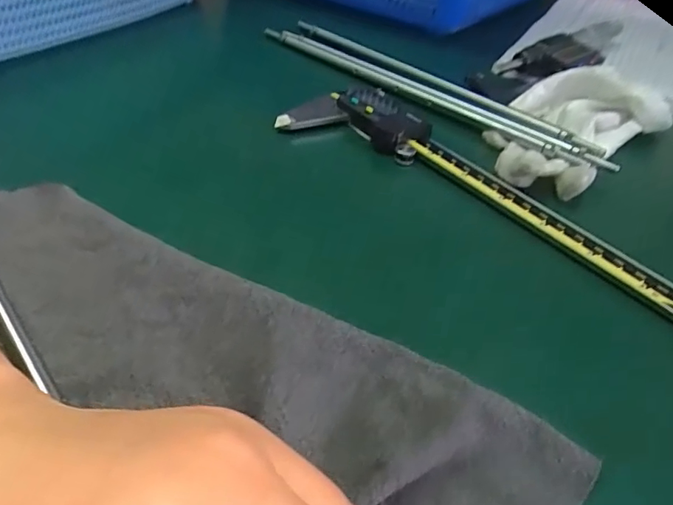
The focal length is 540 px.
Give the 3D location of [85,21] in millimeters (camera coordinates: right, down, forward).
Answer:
(-194, -178, 419)

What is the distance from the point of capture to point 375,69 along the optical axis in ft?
1.258

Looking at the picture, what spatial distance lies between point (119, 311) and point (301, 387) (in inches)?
3.07

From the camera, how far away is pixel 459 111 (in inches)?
13.34

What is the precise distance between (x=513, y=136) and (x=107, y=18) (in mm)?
332

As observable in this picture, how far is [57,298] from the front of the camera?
0.687ft

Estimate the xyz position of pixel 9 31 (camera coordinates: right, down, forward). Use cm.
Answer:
(-22.2, -15.0, 36.8)

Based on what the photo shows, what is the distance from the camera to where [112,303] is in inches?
8.10

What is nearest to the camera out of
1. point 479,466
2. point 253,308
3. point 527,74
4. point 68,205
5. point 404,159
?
point 479,466

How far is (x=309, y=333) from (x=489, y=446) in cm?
6.9

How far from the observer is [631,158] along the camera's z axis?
1.086 feet

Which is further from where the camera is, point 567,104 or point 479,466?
point 567,104

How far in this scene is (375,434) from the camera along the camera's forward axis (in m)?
0.167

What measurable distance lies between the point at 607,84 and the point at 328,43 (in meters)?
0.206

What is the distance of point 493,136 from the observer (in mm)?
323

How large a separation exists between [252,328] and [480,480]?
3.51 inches

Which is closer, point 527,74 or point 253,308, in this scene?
point 253,308

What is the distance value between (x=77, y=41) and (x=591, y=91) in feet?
1.248

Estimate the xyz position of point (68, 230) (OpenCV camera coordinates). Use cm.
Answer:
(-11.4, -0.9, 23.1)

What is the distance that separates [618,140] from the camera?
0.320 meters

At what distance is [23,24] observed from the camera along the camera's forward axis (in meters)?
0.374

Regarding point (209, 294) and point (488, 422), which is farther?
point (209, 294)

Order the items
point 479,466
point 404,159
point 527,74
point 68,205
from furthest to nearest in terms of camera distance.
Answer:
point 527,74
point 404,159
point 68,205
point 479,466
